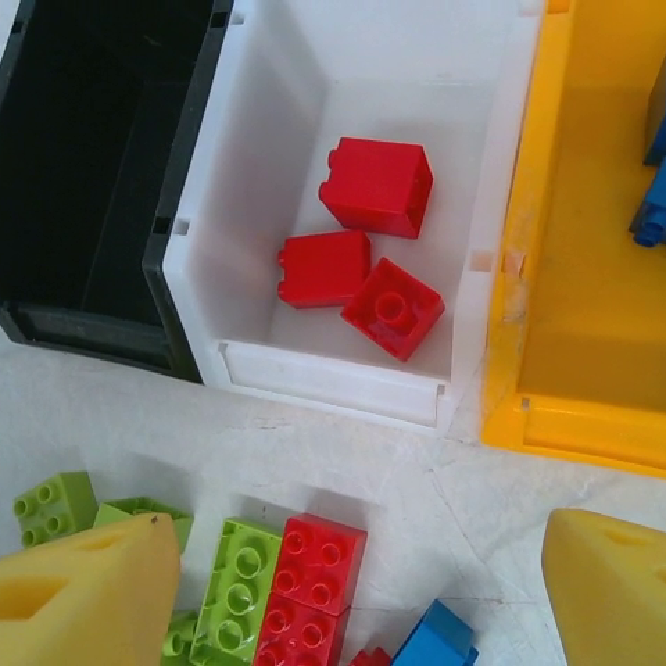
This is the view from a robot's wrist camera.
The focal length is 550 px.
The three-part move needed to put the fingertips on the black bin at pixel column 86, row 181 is 14.9 centimetres left, 1.7 centimetres up and 23.8 centimetres forward.
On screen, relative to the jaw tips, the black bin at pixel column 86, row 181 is higher.
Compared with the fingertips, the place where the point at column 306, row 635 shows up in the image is lower.
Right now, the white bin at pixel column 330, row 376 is 12.4 centimetres from the gripper tips.
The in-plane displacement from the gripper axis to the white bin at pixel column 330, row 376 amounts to 1.0 centimetres left and 3.7 centimetres down.
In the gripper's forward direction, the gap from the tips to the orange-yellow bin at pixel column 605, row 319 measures 13.7 centimetres.
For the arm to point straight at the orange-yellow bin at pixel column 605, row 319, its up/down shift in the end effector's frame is 2.1 centimetres down.
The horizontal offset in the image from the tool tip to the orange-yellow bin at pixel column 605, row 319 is 10.3 centimetres right.
